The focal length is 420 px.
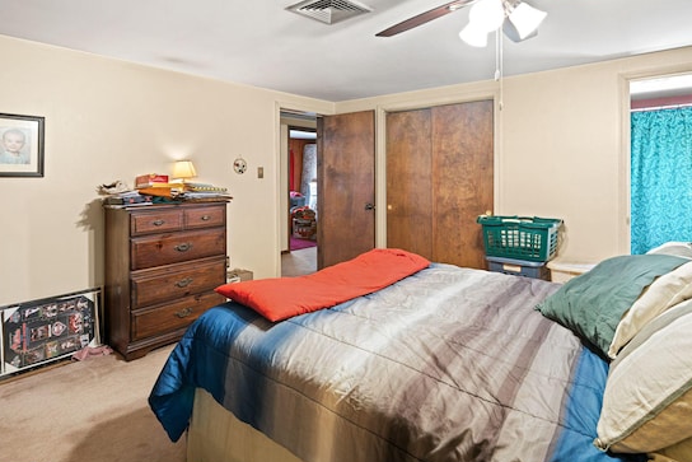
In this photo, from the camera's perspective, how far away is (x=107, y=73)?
3277 mm

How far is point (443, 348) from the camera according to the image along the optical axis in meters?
1.45

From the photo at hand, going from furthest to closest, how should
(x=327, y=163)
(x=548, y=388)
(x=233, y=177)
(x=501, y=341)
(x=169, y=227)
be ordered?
(x=327, y=163)
(x=233, y=177)
(x=169, y=227)
(x=501, y=341)
(x=548, y=388)

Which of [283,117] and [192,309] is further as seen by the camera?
[283,117]

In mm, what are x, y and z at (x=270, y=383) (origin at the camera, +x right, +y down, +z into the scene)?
(-259, 524, 1473)

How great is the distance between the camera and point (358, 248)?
5.07 m

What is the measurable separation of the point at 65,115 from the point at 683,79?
5.21m

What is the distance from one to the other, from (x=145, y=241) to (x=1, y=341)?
3.48 feet

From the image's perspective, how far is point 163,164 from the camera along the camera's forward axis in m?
3.68

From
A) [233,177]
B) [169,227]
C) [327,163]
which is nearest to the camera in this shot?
[169,227]

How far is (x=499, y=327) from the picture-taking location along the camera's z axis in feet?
5.41

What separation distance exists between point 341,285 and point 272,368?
0.77m

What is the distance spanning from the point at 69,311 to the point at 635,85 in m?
5.31

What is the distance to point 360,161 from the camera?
4.98m

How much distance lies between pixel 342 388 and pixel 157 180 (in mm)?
2770

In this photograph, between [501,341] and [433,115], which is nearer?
[501,341]

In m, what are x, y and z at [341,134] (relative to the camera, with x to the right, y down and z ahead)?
(-0.05, -1.18, 5.12)

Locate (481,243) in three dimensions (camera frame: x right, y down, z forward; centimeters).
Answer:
(137, 13, 425)

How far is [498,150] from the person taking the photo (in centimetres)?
403

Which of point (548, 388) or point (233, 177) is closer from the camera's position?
point (548, 388)

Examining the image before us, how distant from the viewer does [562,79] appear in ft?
11.8

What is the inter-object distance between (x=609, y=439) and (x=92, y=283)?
3527 millimetres

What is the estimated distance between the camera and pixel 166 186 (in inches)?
130
